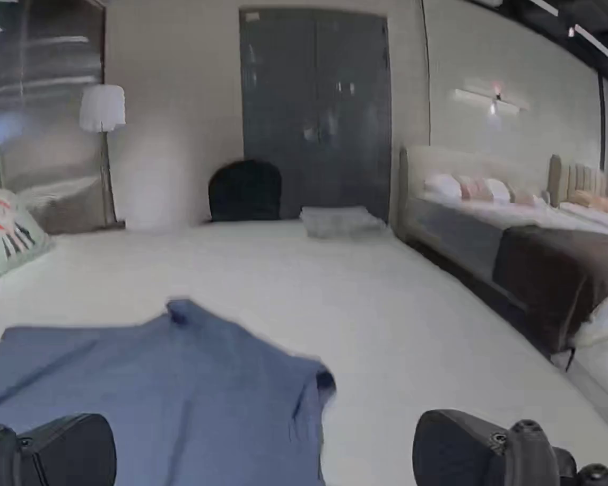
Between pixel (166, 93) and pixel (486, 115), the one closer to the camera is pixel (166, 93).
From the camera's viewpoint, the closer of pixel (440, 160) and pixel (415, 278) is pixel (415, 278).
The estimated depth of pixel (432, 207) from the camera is 2.4 meters.
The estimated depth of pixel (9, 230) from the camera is 0.8 meters.
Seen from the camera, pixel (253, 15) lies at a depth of 2.3 meters.
